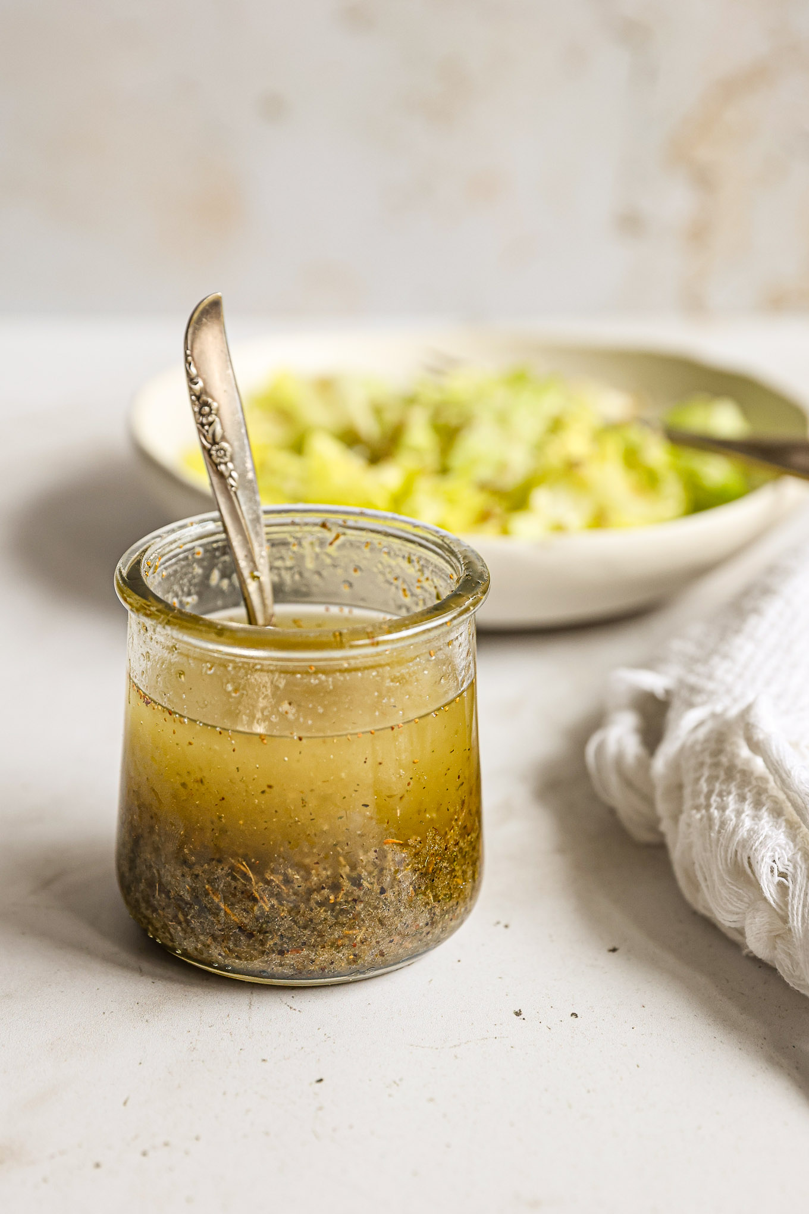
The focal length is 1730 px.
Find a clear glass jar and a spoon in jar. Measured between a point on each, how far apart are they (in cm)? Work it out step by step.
Clear glass jar: pixel (301, 747), depth ≈ 33.5 cm
Spoon in jar: pixel (227, 453), depth ≈ 35.3 cm
Difference in the image plane ≈ 6.1 cm
Depth difference = 35.3 − 33.5 = 1.8 cm
Distance = √(difference in the image plane² + depth difference²) = √(6.1² + 1.8²) = 6.4 cm
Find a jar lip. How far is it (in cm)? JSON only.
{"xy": [297, 635], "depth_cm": 32.7}
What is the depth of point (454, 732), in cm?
35.5
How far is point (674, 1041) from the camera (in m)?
0.36
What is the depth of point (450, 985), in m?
0.37
